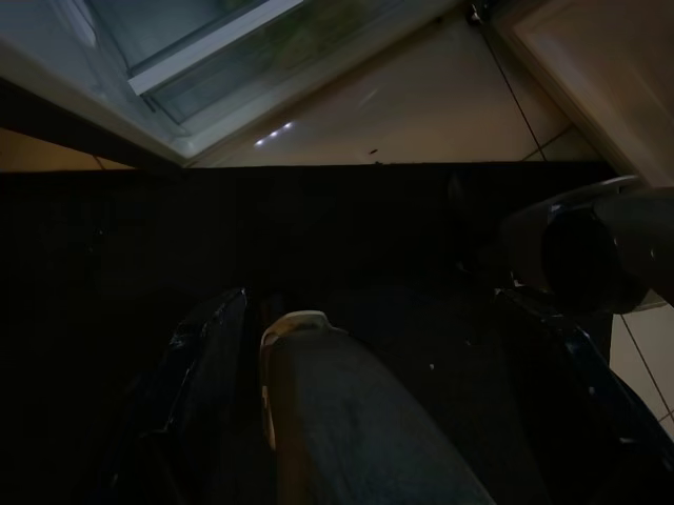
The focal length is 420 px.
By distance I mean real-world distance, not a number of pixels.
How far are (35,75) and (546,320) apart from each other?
0.22 m

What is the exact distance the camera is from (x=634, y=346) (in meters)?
0.78

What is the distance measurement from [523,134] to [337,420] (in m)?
0.64

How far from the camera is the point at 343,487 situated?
148 millimetres

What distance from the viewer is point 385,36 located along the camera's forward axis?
1.822 feet

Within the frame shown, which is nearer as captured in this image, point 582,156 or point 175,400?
point 175,400

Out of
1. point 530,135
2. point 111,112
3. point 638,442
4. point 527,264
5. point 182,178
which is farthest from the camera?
point 530,135

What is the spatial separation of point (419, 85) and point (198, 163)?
0.35 m

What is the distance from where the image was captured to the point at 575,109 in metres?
0.60

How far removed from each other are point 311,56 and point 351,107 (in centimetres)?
12.7

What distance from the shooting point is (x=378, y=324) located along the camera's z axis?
0.67m

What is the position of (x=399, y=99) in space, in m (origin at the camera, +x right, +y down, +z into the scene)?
(0.095, -0.235, 0.637)

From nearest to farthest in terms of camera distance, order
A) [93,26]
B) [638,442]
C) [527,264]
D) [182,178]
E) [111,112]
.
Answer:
[638,442] < [111,112] < [93,26] < [527,264] < [182,178]

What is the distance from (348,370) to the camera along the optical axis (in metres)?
0.23

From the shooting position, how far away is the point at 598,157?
69.8 centimetres

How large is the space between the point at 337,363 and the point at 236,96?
0.40 m

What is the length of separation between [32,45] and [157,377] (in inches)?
7.17

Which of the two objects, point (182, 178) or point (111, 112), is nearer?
point (111, 112)

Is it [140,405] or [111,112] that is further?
[111,112]

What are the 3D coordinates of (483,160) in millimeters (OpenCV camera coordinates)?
(234, -151, 672)

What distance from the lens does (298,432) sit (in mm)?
185

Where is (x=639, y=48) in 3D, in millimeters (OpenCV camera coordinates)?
(362, -247, 501)

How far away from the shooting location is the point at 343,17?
0.49 m
